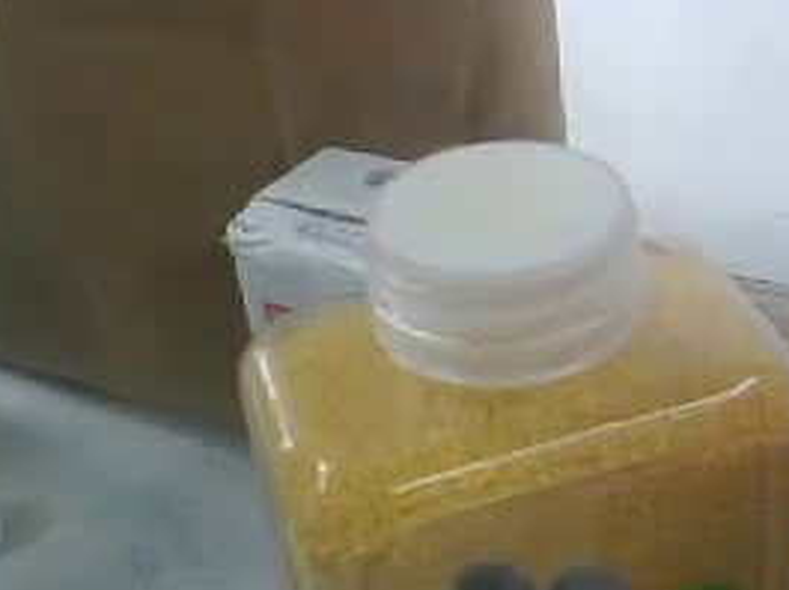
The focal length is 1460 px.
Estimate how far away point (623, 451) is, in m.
0.215
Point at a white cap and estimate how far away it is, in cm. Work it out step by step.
Pixel: (507, 245)
Edge pixels: (370, 265), (641, 265)
Span in the image = 641 - 370 = 271 px
Physical span ≈ 3.9 cm
Distance from the camera = focal length × physical span / span in the image = 1460 × 3.9 / 271 = 21.0 cm
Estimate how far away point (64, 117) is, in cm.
35.5
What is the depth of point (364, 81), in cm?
36.0
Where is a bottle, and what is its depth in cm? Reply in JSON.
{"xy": [552, 397], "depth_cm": 21.2}
